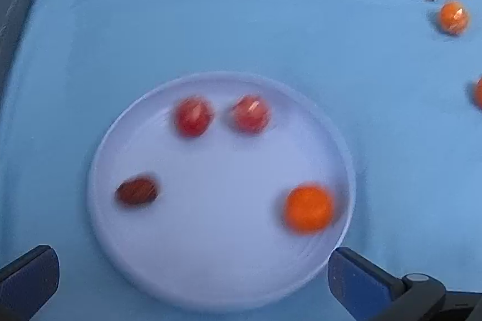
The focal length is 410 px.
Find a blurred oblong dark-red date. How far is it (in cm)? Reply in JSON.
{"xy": [137, 190], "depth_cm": 30.9}
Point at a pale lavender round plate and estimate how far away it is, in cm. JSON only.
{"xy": [152, 268], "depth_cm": 28.8}
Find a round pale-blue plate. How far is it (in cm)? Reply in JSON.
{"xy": [208, 279], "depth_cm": 28.6}
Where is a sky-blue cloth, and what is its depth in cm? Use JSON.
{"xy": [264, 17], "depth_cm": 43.5}
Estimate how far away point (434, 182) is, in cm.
32.0
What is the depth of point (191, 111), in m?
0.341
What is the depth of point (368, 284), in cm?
10.8
